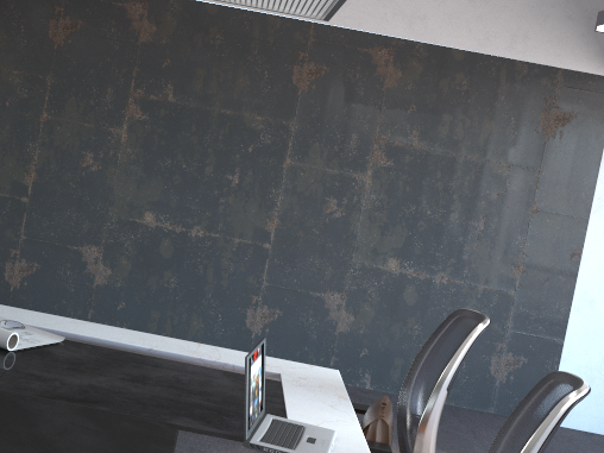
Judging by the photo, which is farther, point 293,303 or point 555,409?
point 293,303

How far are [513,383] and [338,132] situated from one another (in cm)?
221

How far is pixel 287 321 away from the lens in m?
7.75

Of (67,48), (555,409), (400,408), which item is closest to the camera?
(555,409)

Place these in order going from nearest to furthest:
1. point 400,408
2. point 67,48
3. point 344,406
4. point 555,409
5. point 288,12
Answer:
point 555,409, point 344,406, point 400,408, point 288,12, point 67,48

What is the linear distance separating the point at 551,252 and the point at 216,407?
461 centimetres

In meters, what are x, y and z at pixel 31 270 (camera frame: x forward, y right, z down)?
(7.60, -1.98, 0.32)

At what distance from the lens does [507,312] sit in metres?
7.83

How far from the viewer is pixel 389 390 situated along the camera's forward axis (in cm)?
784

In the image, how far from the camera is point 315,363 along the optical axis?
25.6 feet

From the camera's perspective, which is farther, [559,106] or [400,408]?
[559,106]

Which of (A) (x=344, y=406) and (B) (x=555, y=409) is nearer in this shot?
(B) (x=555, y=409)

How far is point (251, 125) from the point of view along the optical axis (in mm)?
7593

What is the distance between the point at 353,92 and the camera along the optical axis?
7610 mm

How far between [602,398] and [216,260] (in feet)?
9.69

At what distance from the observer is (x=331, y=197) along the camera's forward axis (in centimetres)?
767

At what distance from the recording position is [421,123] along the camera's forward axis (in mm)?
7658

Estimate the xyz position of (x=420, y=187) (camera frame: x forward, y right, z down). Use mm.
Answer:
(7706, 847, -287)

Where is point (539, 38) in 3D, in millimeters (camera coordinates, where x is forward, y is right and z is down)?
(7646, 1689, -1347)

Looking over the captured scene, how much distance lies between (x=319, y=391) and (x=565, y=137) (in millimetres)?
4148

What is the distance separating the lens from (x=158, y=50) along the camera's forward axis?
24.6 ft

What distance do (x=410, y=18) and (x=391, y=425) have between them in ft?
13.4

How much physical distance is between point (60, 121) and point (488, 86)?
310 cm
